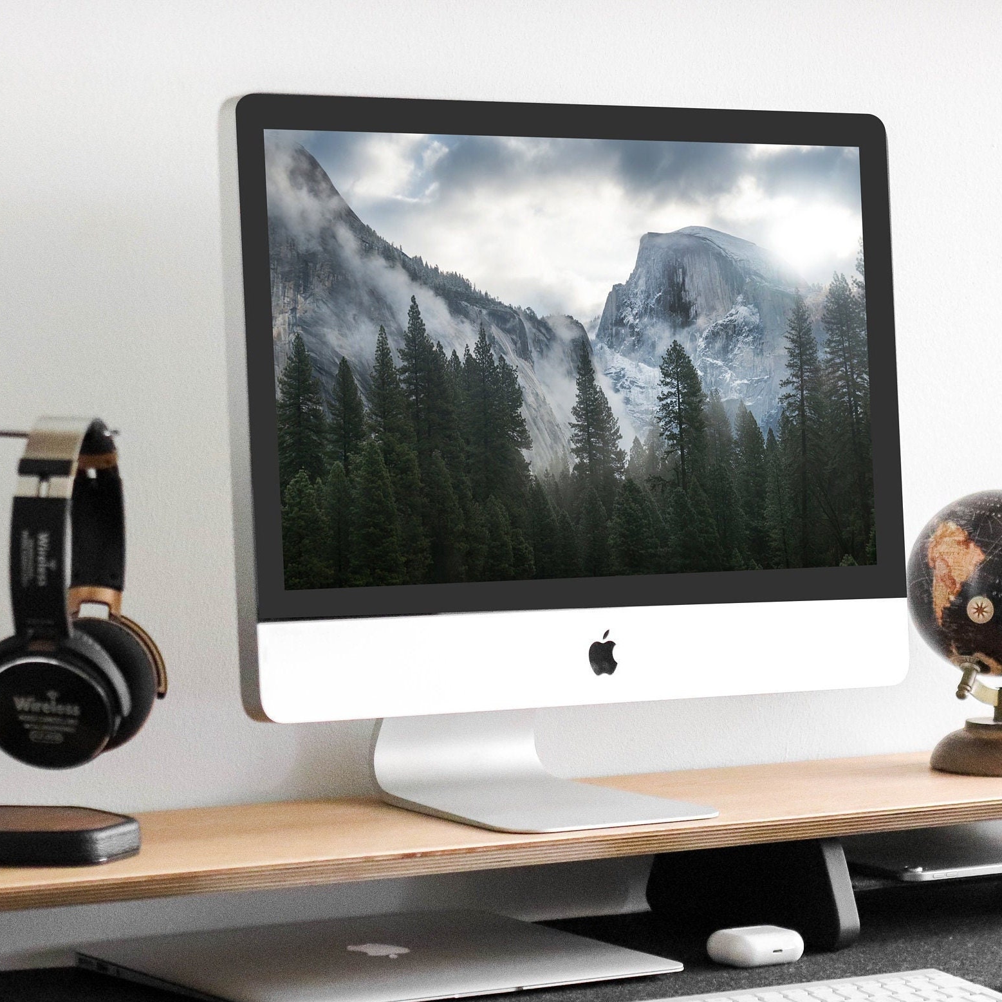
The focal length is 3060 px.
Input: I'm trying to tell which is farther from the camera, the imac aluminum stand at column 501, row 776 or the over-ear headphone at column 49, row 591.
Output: That's the imac aluminum stand.
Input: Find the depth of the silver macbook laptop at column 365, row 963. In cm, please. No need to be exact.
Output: Depth: 171 cm.
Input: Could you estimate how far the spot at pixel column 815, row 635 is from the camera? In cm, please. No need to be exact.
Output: Close to 182 cm.
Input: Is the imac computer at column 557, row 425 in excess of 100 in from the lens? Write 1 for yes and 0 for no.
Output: 0
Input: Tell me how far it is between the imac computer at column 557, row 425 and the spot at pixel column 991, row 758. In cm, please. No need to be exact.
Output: Straight line: 37 cm.
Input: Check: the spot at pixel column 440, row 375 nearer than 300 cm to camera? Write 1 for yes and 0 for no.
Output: 1
